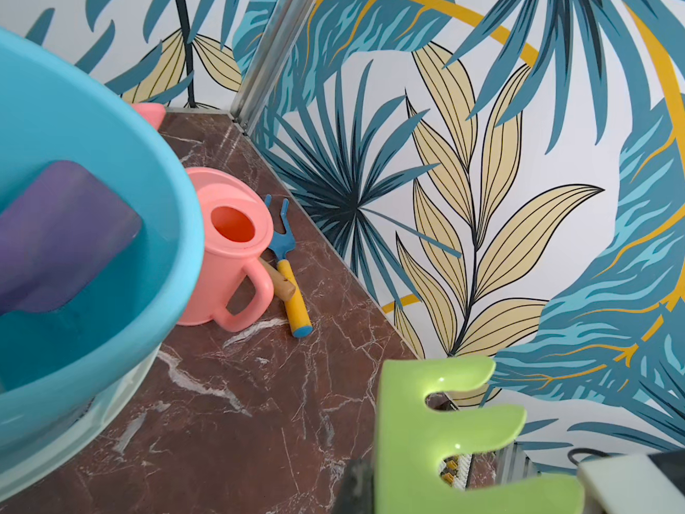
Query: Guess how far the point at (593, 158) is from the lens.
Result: 41.3 cm from the camera.
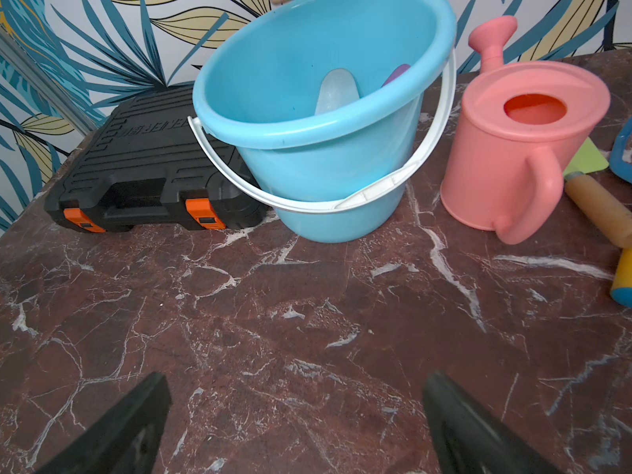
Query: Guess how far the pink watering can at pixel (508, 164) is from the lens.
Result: 23.4 cm from the camera.
